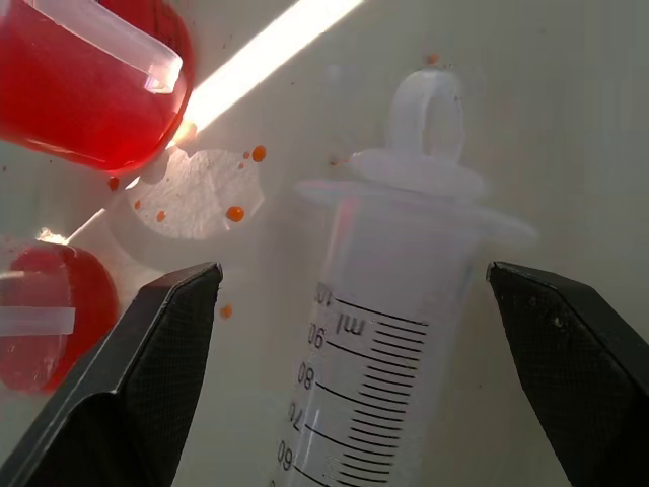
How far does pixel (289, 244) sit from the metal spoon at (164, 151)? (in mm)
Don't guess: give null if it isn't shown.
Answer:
null
